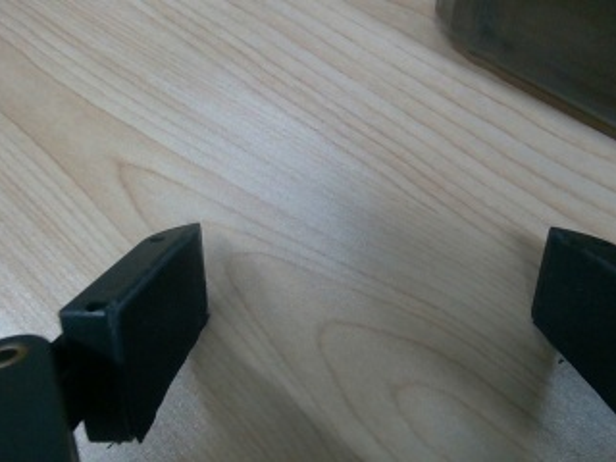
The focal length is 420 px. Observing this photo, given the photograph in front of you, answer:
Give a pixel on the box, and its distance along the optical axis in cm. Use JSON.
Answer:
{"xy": [605, 66], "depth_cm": 12.7}

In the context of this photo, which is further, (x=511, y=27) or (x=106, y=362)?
(x=511, y=27)

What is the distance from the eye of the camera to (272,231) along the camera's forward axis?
11.2cm

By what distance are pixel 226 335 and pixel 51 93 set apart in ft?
0.339

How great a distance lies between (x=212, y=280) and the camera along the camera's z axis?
0.351ft

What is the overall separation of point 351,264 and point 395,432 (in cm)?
4.0

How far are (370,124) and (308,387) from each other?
0.078 m

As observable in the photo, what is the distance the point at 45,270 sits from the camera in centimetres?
11.0

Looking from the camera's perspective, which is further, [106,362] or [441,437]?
[441,437]

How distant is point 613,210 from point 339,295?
0.079 meters

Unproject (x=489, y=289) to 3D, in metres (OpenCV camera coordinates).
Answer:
(0.045, 0.015, 0.102)

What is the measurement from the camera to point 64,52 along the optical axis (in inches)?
5.87

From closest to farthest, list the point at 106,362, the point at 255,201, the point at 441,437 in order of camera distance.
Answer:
1. the point at 106,362
2. the point at 441,437
3. the point at 255,201

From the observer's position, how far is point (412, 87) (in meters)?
0.134

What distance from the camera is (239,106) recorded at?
0.134m

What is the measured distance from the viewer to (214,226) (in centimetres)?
11.4

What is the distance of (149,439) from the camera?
0.090 meters

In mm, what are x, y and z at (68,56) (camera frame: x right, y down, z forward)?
(-83, -60, 148)
